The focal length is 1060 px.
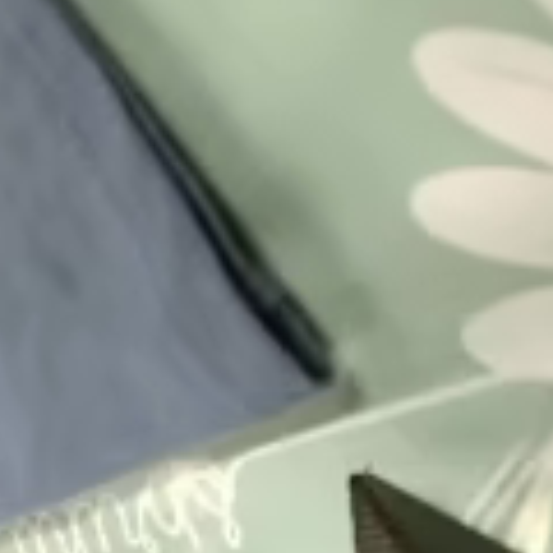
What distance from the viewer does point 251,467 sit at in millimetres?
216

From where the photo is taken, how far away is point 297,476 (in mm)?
210

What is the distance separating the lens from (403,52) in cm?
15.3

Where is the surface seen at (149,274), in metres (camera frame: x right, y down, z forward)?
(-0.024, 0.000, 0.204)

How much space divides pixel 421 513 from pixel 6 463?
0.130 m

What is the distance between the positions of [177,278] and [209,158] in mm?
29

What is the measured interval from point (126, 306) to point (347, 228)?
2.33 inches

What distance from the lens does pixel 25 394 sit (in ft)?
0.811

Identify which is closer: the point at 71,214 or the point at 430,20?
the point at 430,20

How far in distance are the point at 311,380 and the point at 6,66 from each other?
82 mm

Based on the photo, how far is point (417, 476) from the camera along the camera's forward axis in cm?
19.3

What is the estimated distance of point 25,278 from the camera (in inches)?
8.90

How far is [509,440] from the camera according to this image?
17.7 cm

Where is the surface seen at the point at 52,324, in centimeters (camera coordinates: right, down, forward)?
(-4.9, 1.1, 22.8)

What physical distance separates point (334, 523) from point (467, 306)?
0.211 feet

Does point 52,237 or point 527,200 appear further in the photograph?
point 52,237

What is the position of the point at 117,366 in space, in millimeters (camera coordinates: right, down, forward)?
(-34, 19, 223)

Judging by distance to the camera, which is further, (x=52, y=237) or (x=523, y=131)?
(x=52, y=237)

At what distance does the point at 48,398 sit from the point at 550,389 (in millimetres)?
122

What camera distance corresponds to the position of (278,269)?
185 millimetres

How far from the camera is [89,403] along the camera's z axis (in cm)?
23.5
